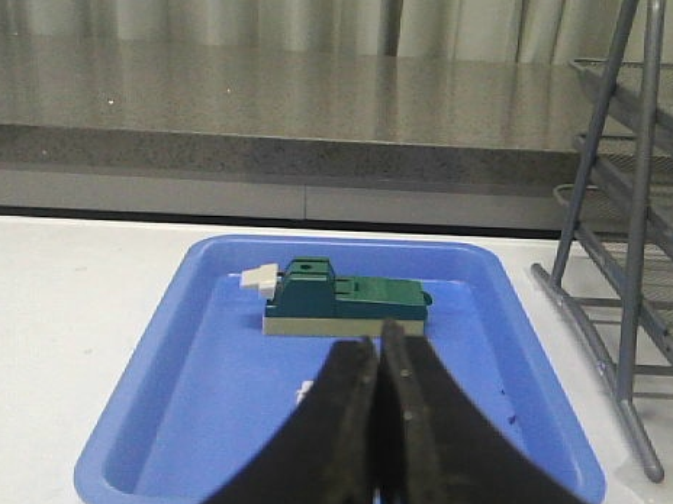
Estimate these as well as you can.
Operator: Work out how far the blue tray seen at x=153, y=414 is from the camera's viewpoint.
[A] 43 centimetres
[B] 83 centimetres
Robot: A
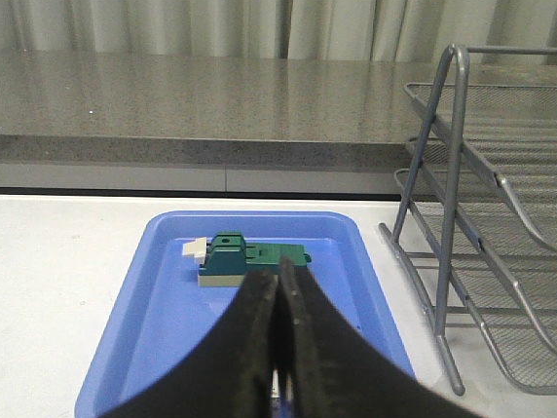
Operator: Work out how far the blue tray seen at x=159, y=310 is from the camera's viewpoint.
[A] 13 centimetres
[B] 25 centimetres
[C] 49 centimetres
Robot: C
